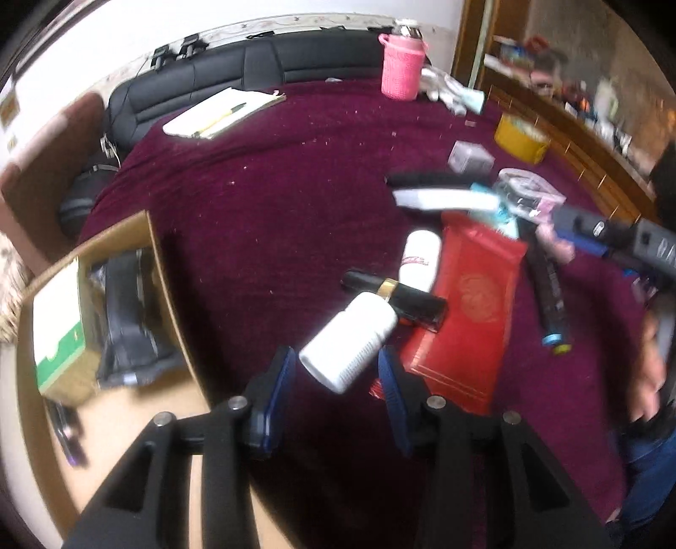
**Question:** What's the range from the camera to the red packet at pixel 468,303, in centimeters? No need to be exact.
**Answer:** 16

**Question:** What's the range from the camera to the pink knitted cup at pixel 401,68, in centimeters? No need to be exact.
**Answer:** 37

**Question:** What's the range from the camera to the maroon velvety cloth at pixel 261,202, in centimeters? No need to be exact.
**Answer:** 24

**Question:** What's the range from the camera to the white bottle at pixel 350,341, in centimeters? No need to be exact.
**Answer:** 14

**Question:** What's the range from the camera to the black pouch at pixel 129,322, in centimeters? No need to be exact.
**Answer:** 12

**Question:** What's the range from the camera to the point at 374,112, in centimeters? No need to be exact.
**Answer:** 37

